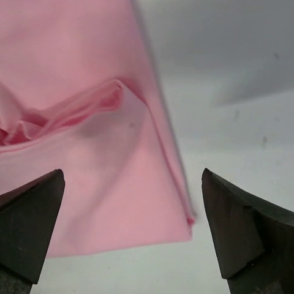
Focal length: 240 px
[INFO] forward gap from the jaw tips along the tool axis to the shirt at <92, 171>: 0.042 metres.
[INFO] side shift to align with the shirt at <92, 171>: 0.039 metres left.
